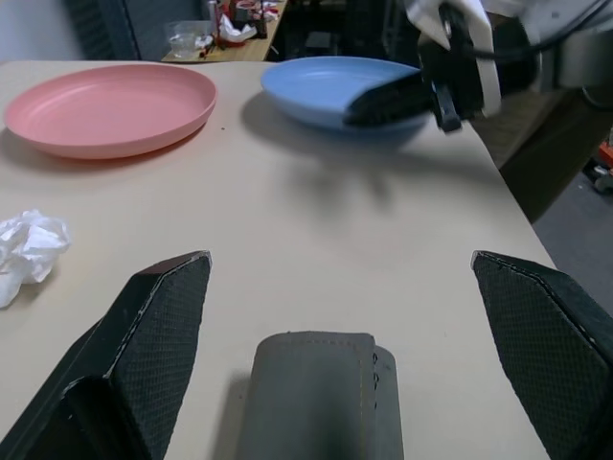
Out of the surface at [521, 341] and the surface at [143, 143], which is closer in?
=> surface at [521, 341]
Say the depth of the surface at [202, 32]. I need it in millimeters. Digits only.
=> 1148
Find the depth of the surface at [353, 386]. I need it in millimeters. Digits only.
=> 145
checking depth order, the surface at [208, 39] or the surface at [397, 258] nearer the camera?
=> surface at [397, 258]
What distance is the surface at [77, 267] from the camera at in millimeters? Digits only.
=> 232
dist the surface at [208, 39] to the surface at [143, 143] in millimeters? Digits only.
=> 962
